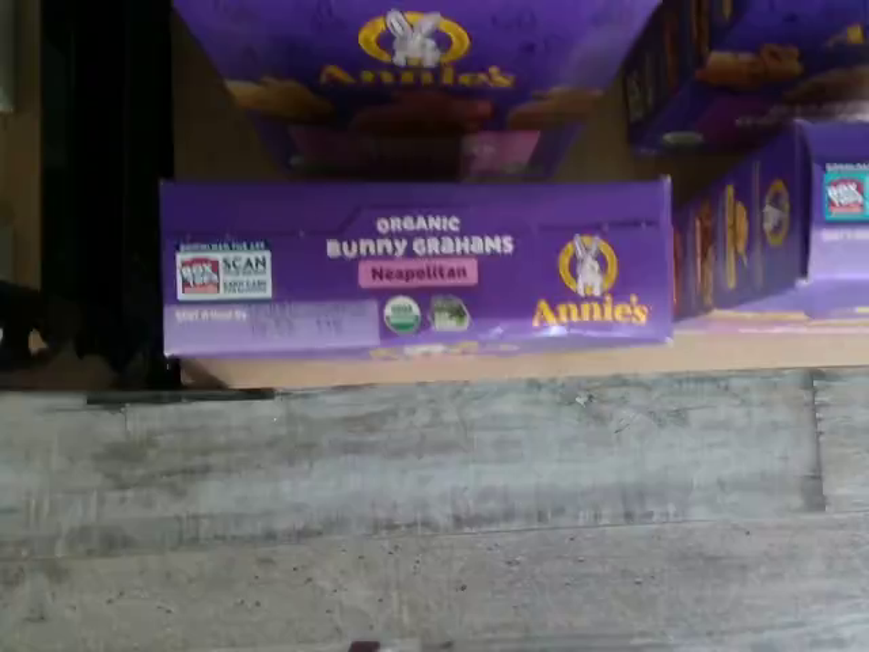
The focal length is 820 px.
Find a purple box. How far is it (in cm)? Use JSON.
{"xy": [281, 270], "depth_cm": 21.5}
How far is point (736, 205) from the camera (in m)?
0.272
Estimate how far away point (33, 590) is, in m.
0.476
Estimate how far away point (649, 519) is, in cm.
48.1
